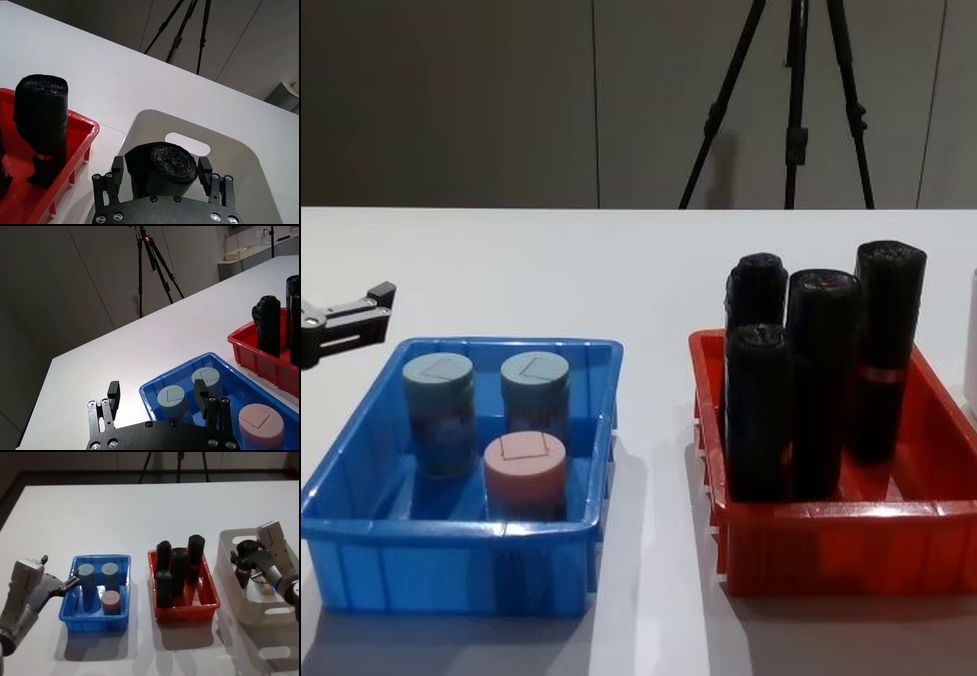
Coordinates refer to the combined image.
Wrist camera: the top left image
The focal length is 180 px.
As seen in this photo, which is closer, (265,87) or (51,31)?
(51,31)

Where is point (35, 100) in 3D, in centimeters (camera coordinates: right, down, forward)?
(-11.0, -1.2, 17.5)

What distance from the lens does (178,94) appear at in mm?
664

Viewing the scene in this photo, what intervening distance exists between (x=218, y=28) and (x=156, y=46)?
89.6 centimetres

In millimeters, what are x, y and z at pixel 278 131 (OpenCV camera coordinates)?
(497, 70, 706)

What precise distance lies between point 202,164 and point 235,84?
110.20 inches

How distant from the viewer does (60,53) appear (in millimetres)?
635

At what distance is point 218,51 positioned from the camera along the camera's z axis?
8.111 feet

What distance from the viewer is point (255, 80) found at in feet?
8.246

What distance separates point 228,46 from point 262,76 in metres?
0.615

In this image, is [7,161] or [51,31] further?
[51,31]

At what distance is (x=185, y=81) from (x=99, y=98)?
15.77 inches

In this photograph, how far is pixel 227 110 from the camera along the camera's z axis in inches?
27.61

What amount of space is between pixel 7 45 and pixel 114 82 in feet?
1.173

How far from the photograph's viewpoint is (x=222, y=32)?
2.323 meters

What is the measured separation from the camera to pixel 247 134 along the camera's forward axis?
618mm

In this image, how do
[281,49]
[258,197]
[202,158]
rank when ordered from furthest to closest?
[281,49] > [258,197] > [202,158]

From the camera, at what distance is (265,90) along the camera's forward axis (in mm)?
2545

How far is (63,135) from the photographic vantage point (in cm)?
21.4

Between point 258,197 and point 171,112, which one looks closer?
point 258,197

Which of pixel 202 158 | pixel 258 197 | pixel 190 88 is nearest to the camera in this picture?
pixel 202 158

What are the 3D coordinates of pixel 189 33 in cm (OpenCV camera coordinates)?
(55.0, -111.1, 253.5)

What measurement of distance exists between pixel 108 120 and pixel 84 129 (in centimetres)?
14.7
